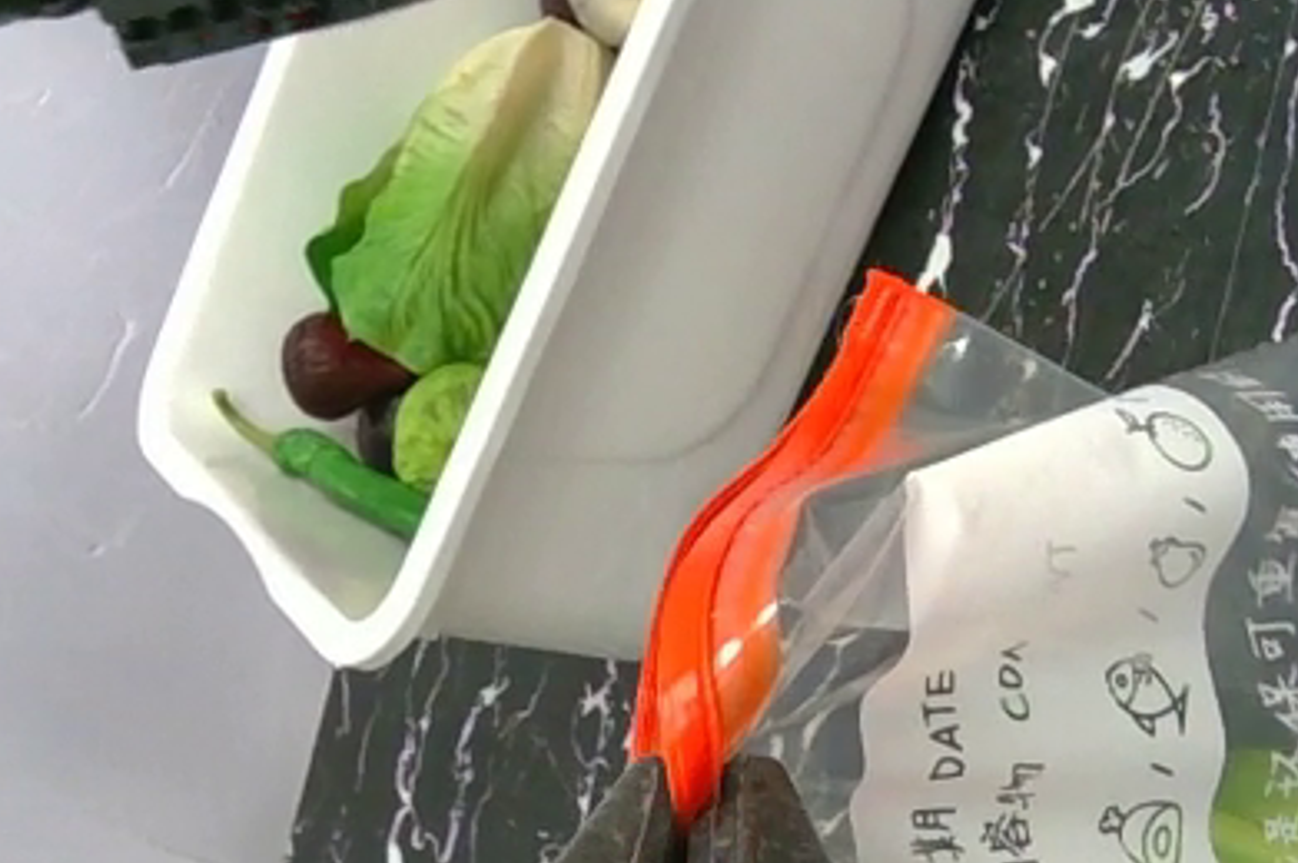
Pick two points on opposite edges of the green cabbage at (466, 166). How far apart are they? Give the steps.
Real size ≈ 16.3 cm
Endpoints: (376, 348), (538, 24)
Apparent size = √((538 - 376)² + (348 - 24)²) = 362 px
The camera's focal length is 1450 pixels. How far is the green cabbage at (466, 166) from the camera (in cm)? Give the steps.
Distance = focal length × real size / apparent size = 1450 × 16.3 / 362 = 65.3 cm
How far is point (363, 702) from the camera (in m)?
0.77
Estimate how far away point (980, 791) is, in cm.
15.1
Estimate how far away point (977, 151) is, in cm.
53.4
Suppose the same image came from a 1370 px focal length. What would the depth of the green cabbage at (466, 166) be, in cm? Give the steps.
Distance = focal length × real size / apparent size = 1370 × 16.3 / 362 = 61.7 cm
